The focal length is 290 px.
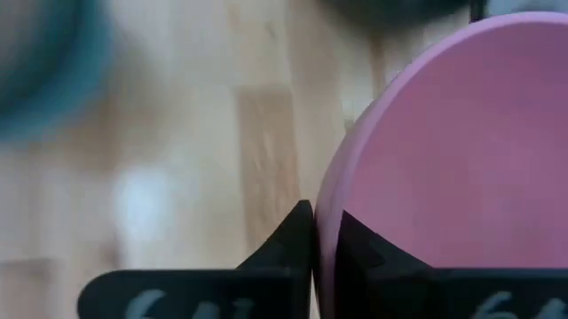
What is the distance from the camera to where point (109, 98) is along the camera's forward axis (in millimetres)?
208

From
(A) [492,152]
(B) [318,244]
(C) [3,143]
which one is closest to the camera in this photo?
(B) [318,244]

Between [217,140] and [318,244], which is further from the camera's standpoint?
[217,140]

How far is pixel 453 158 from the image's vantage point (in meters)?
0.123

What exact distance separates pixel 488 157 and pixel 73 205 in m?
0.250

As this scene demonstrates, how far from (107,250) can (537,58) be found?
0.844 ft

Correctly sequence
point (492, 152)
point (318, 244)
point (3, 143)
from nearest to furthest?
1. point (318, 244)
2. point (492, 152)
3. point (3, 143)

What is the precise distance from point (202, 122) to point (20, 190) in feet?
0.423

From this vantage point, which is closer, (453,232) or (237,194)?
(453,232)

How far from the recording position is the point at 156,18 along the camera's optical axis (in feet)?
0.719

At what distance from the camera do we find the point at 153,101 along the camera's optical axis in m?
0.214

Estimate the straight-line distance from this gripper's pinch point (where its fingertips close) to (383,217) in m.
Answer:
0.032

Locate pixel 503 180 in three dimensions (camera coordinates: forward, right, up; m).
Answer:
(0.128, 0.097, -0.008)

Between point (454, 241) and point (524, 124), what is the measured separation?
5.8 cm

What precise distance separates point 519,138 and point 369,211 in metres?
0.074

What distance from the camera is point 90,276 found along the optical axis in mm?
196

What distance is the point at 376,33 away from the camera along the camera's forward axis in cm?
25.4

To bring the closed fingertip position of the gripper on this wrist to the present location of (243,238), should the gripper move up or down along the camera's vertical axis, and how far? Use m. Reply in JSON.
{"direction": "down", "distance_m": 0.039}

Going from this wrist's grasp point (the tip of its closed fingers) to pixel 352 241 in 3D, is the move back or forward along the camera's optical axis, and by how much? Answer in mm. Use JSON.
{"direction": "back", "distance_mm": 38}

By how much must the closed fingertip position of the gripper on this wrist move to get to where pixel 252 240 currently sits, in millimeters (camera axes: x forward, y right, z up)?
(110, -36, -40)

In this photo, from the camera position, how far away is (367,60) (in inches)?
9.86

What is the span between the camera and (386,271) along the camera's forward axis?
5.6 cm

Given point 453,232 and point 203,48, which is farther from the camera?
point 203,48

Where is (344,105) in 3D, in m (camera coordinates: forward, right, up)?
(0.243, 0.049, 0.049)

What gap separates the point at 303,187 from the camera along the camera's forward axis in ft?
0.755

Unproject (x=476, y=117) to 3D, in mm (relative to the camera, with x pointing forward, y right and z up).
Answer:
(117, 78, 19)

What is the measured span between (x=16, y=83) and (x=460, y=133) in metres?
0.275
